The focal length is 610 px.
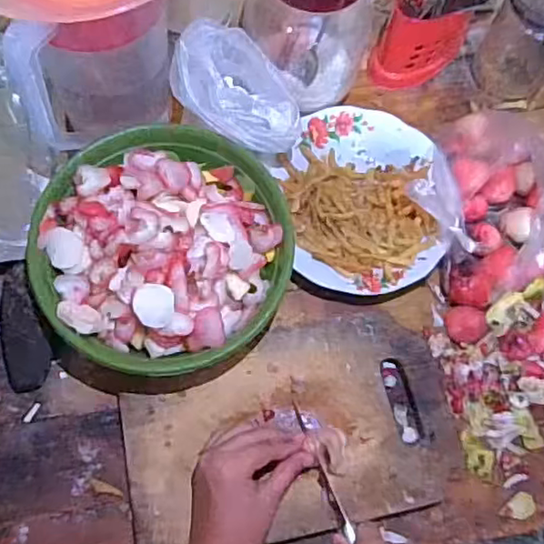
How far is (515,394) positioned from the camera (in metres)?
0.608

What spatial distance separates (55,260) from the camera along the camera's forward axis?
55.5 cm

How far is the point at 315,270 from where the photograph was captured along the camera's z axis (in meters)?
0.616

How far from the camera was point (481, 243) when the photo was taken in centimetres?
64.5

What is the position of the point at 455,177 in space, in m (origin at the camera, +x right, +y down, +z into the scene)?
(0.191, -0.102, 0.648)

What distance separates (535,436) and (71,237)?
476mm

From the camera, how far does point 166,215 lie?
0.553 m

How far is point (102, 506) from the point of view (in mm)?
554

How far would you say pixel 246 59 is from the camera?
0.604 meters

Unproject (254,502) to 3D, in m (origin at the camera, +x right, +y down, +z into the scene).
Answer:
(-0.016, 0.182, 0.498)

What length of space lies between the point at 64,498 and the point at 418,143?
0.500 meters

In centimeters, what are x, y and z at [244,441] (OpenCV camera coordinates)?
(-2.5, 14.2, 52.6)

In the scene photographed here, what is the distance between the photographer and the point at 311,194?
641 mm

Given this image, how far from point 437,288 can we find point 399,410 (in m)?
0.133

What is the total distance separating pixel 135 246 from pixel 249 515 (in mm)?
244

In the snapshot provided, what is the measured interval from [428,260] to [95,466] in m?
0.375

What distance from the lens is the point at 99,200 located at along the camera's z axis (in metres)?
0.568
